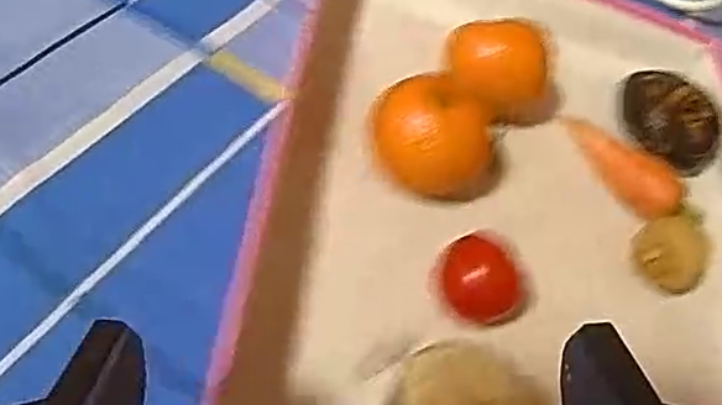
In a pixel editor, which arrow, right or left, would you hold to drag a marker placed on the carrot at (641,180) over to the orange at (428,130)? left
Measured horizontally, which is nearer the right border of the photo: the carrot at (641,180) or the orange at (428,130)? the carrot
